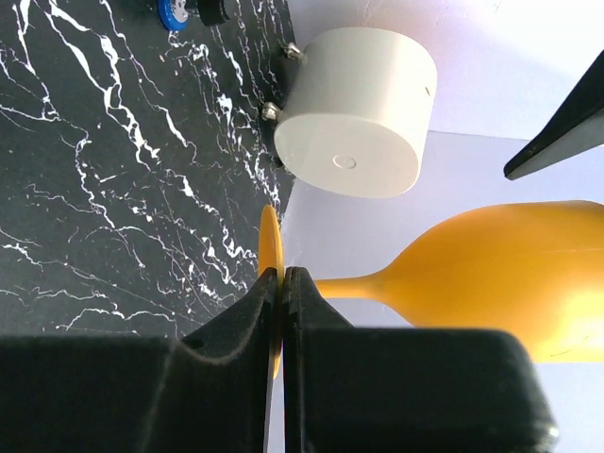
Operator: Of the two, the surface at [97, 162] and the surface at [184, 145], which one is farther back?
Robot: The surface at [184, 145]
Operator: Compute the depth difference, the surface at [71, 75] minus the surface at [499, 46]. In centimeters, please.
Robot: -36.3 centimetres
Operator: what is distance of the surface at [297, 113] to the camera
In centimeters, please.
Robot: 52.6 centimetres
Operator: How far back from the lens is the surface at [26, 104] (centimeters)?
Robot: 22.5 centimetres
